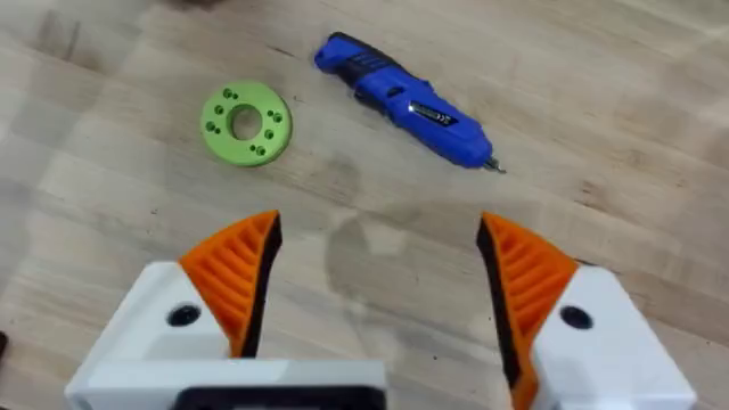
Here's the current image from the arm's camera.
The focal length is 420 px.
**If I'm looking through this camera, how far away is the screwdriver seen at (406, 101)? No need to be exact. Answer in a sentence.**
The photo places the screwdriver seen at (406, 101) at a depth of 407 mm.

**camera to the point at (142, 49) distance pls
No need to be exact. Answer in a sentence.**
In camera coordinates, the point at (142, 49) has a depth of 444 mm.

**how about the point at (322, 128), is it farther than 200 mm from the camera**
Yes

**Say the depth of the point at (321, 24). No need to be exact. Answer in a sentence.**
From the viewpoint of this photo, the point at (321, 24) is 449 mm away.

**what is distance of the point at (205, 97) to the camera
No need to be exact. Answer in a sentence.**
Seen from the camera, the point at (205, 97) lies at a depth of 444 mm.

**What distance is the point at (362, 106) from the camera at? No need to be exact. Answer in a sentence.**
The depth of the point at (362, 106) is 446 mm.

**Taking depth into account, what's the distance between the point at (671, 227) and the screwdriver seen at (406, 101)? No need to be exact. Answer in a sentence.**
A string stretched from the point at (671, 227) to the screwdriver seen at (406, 101) would measure 318 mm.

